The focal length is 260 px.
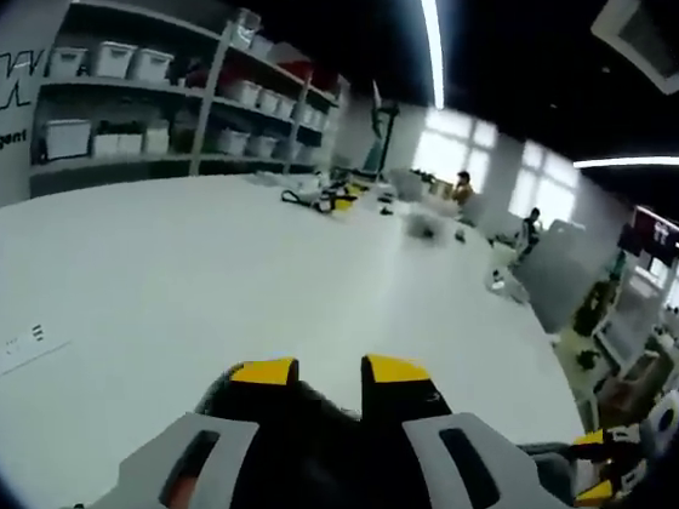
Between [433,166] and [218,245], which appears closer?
[218,245]

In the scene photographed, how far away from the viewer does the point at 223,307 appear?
270 mm

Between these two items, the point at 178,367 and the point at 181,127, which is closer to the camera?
the point at 178,367

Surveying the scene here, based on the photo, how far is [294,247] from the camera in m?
0.48

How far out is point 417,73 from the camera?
3.82m

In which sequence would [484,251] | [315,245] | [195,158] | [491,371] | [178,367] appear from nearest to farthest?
[178,367], [491,371], [315,245], [484,251], [195,158]

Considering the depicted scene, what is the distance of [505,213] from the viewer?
4856mm

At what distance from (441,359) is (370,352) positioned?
3.78 inches

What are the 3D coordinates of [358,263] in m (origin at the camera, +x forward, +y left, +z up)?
(0.492, -0.036, -0.017)

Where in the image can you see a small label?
[9, 348]

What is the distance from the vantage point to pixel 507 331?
0.38 metres

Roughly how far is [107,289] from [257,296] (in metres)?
0.20

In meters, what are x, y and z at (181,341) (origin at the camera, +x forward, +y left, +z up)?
(0.202, 0.149, -0.085)

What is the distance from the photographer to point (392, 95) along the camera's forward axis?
16.369ft

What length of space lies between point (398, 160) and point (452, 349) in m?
5.65

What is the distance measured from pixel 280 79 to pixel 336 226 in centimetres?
293.1

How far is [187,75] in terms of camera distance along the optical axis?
70.10 inches

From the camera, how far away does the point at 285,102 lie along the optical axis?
273.8 centimetres
